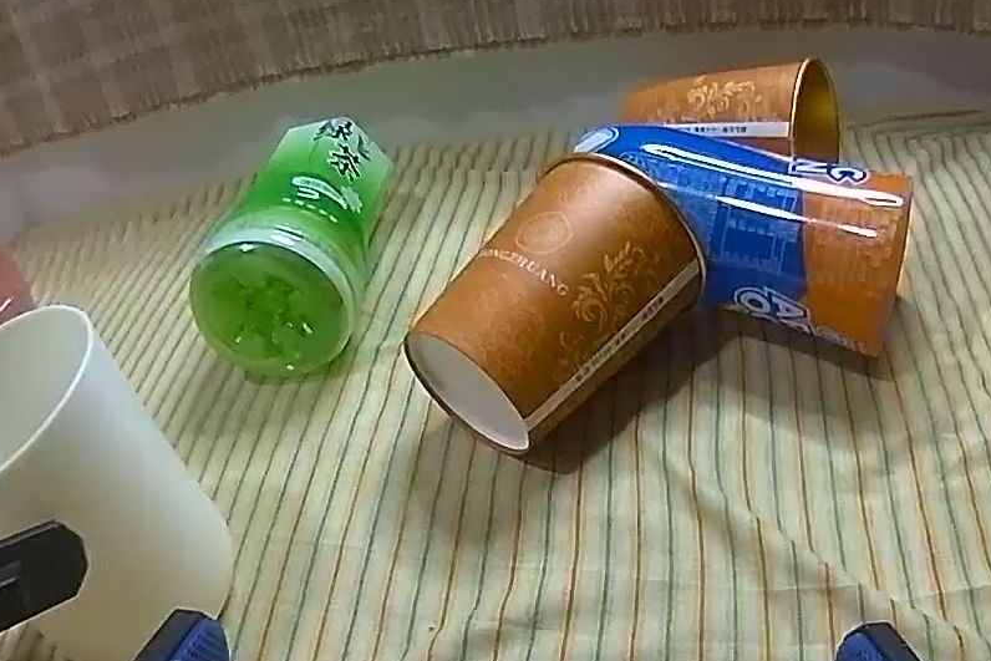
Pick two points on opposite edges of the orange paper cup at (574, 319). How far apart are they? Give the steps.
True size ≈ 5.6 cm
Opposite edges: (487, 243), (623, 362)
Size in the image = √((623 − 487)² + (362 − 243)²) = 181 px
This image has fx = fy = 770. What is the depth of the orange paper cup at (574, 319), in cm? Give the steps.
Distance = focal length × true size ÷ size in the image = 770 × 5.6 ÷ 181 = 23.8 cm
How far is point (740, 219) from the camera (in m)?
0.241
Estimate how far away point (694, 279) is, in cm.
25.1
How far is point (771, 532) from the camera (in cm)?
21.3
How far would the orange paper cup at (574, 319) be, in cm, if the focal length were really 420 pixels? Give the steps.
Distance = focal length × true size ÷ size in the image = 420 × 5.6 ÷ 181 = 13.0 cm
